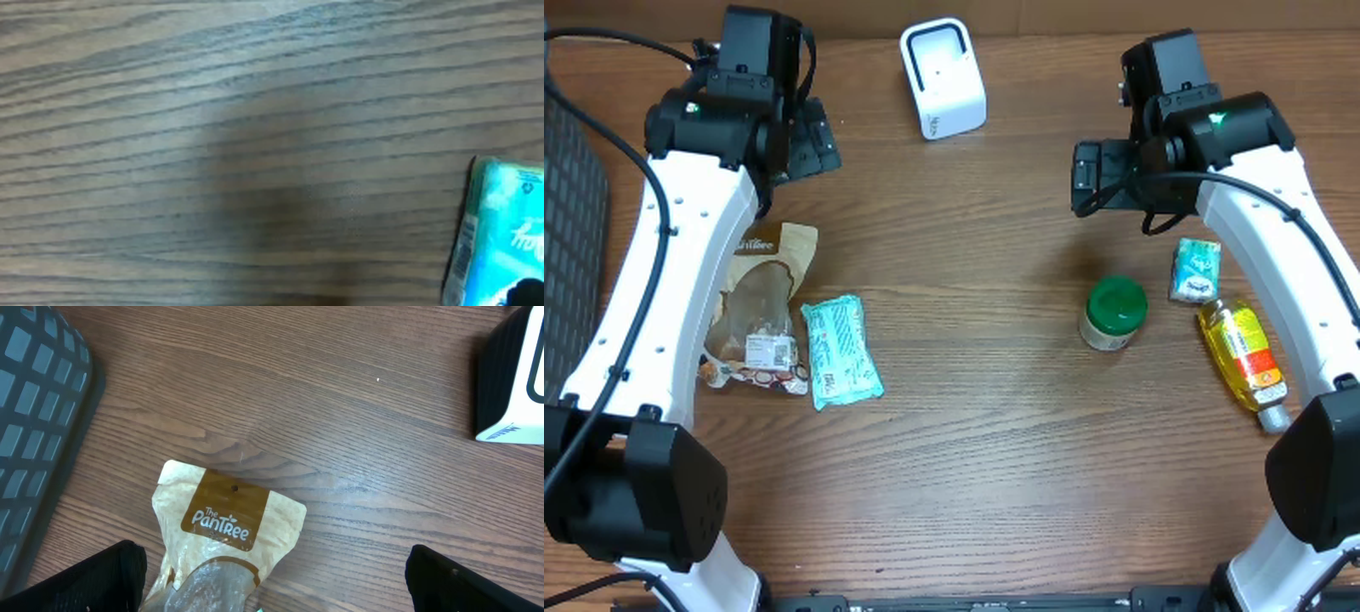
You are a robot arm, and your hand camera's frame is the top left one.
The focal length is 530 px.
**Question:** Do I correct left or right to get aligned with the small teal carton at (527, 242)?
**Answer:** right

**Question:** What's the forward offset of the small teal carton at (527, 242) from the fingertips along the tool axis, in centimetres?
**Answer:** approx. 10.8 centimetres

